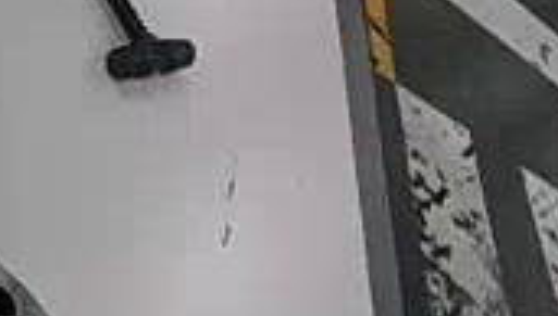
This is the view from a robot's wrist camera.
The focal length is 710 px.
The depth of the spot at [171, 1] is 55.4 centimetres.
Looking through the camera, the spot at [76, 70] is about 45.0 centimetres away.
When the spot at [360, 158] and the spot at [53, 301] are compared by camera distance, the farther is the spot at [360, 158].
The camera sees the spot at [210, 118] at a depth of 52.1 centimetres.
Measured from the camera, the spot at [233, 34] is 59.3 centimetres away.
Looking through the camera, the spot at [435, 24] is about 298.3 centimetres away.
